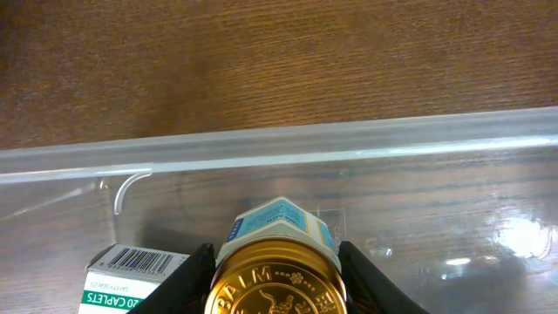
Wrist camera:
the pale blue label at (x=281, y=212) camera distance - 104 millimeters
Distance (the barcode at (x=139, y=260), the pale blue label at (x=281, y=212)) - 81 millimeters
point (x=203, y=19) distance from point (x=67, y=137) - 97 millimeters
distance from camera to the barcode at (x=139, y=260) - 135 millimeters
lens-to-point (x=67, y=137) distance - 152 millimeters
